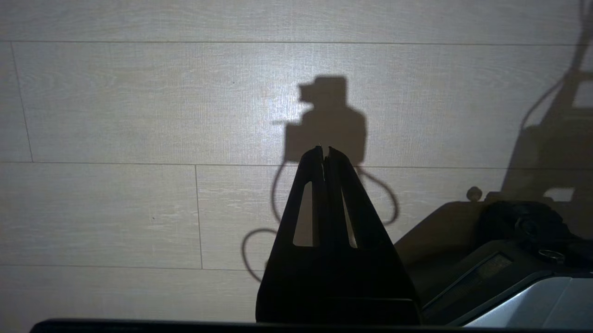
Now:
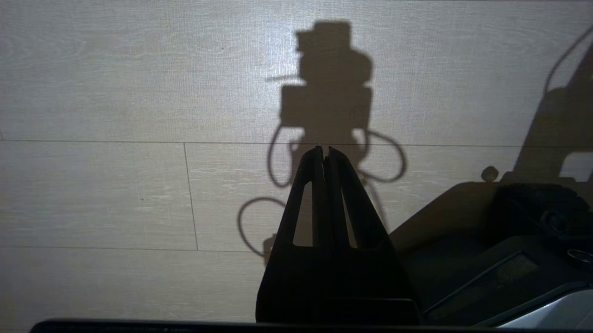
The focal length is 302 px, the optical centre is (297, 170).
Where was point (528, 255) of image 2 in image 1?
[504, 255]
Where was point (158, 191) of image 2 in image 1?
[169, 210]
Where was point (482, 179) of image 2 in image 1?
[467, 199]
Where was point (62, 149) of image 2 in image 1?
[84, 170]
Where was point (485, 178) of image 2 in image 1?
[470, 198]
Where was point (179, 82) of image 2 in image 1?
[194, 111]
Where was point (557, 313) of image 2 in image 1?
[528, 302]
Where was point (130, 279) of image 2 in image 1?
[135, 299]
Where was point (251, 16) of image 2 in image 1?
[258, 56]
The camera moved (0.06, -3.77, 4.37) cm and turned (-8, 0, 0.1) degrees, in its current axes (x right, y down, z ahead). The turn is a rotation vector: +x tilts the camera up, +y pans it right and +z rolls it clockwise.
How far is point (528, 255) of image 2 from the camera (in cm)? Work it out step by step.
Same point in image 1: (504, 255)
Lens distortion: small
Without the rotation = (504, 255) rotated by (8, 0, -0.1) degrees = (498, 211)
Parallax in y = 211 - 255 = -44 px
Pixels from centre = 211 - 170 = 41 px
Depth = (focal length · move down - pixels from centre · move ahead) / parallax = (302 · (-3.77) - 41 · 4.37) / (-44) = (-1138.54 - 179.17) / (-44) = -1317.71 / (-44) = 29.9 cm
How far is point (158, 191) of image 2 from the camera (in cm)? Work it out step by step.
Same point in image 1: (169, 210)
Lens distortion: small
Without the rotation = (169, 210) rotated by (8, 0, -0.1) degrees = (170, 168)
Parallax in y = 168 - 191 = -23 px
Pixels from centre = 168 - 170 = -2 px
Depth = (focal length · move down - pixels from centre · move ahead) / parallax = (302 · (-3.77) - (-2) · 4.37) / (-23) = (-1138.54 - (-8.74)) / (-23) = -1129.8 / (-23) = 49.1 cm
